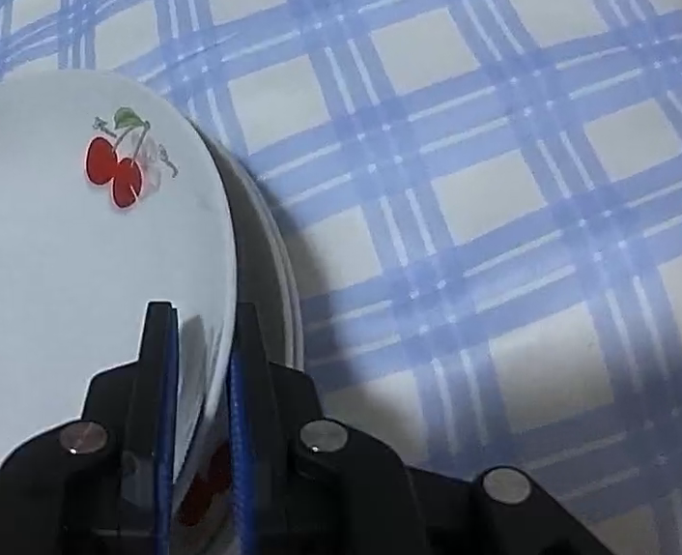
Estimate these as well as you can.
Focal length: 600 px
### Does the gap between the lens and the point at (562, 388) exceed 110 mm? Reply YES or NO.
YES.

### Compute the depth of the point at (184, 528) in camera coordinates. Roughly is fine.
105 mm from the camera.

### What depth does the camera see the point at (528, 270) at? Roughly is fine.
I'd say 158 mm.

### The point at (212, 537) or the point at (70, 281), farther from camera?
The point at (70, 281) is further.

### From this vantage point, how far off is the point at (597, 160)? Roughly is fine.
It's about 162 mm away.

